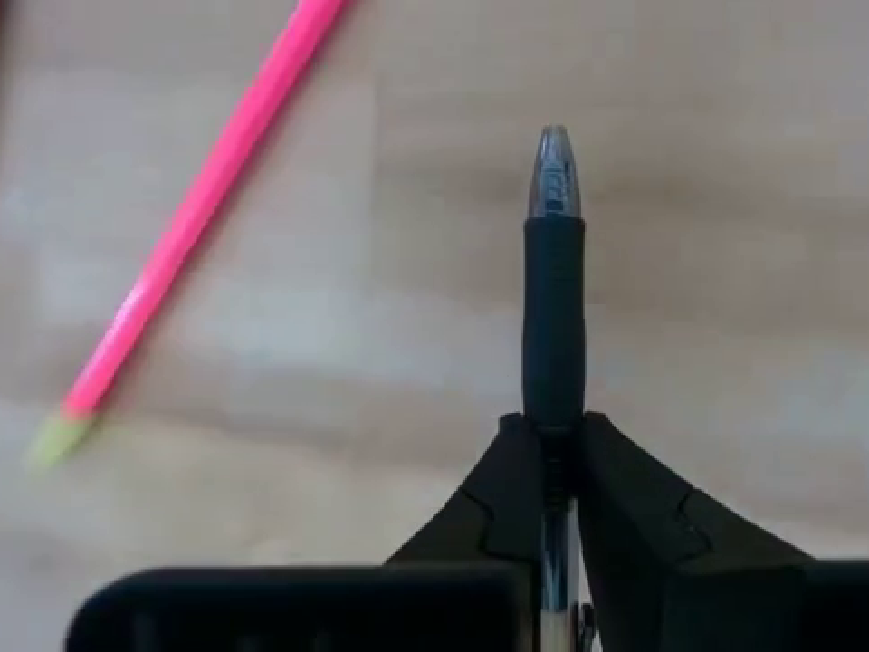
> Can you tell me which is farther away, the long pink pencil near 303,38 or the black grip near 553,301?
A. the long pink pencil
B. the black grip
A
